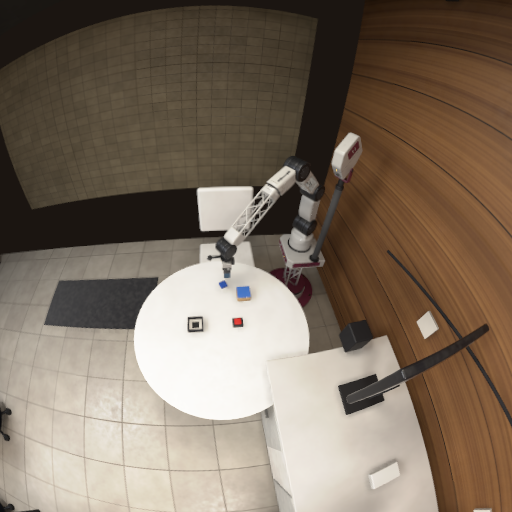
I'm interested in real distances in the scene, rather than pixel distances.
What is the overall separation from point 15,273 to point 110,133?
2.650 meters

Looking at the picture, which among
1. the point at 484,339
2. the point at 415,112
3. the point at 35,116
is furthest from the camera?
the point at 35,116

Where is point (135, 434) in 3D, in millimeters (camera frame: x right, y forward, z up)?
(-992, 1324, -1470)

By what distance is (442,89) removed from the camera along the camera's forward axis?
74.1 centimetres

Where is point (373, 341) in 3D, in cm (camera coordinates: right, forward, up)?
(75.6, 128.9, -55.0)

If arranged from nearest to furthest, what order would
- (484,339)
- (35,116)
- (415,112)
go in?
(484,339) → (415,112) → (35,116)

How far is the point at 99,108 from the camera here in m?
2.414

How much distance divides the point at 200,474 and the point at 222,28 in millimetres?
4765

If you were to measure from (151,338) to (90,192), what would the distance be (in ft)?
11.917

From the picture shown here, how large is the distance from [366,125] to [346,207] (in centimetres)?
78.0

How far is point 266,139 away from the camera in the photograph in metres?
3.378

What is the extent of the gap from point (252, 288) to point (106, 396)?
1.663 metres

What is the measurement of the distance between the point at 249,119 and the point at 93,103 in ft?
8.080

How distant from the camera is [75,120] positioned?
2401 millimetres

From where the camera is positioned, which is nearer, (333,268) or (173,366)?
(173,366)

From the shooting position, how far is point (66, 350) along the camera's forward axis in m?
1.680

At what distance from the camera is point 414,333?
1204 millimetres

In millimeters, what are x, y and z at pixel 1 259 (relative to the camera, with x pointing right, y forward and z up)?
(-4403, 2249, -61)

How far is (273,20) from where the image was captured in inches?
77.16

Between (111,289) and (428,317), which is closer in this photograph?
(428,317)

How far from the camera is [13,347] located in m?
1.477

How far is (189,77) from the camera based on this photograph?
8.055 feet

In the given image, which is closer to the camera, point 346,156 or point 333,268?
point 346,156
